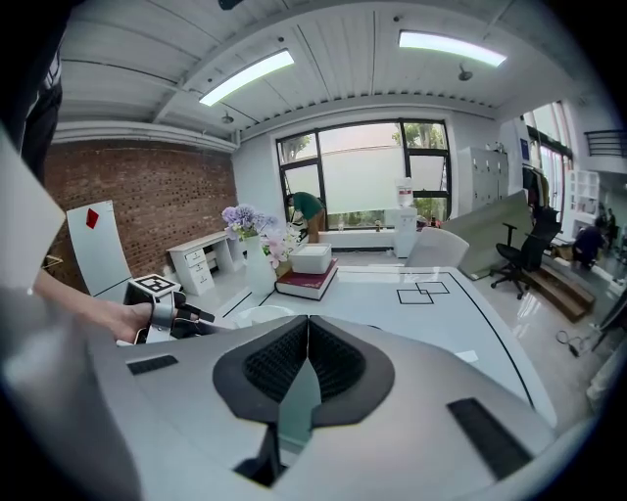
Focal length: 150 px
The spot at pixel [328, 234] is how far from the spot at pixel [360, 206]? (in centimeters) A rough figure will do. 89 cm
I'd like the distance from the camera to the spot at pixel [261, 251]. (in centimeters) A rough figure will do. 46 cm
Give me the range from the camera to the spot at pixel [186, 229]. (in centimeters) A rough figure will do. 221 cm
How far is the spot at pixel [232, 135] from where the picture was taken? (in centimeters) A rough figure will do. 269 cm
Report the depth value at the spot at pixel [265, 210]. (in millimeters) 3324 mm
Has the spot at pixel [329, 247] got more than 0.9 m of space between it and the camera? no
